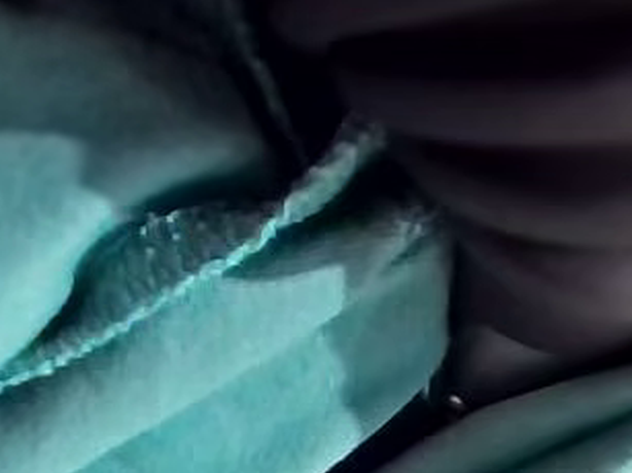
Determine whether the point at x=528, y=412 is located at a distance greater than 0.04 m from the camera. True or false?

True.

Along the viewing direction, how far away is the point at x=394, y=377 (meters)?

Depth: 0.073 m.

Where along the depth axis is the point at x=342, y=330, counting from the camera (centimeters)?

Somewhere near 7.1 cm.

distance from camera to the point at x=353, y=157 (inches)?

2.5 in, roughly.

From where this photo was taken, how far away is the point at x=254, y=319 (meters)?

Roughly 0.063 m.

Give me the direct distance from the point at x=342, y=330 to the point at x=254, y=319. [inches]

They're about 0.5 in apart.

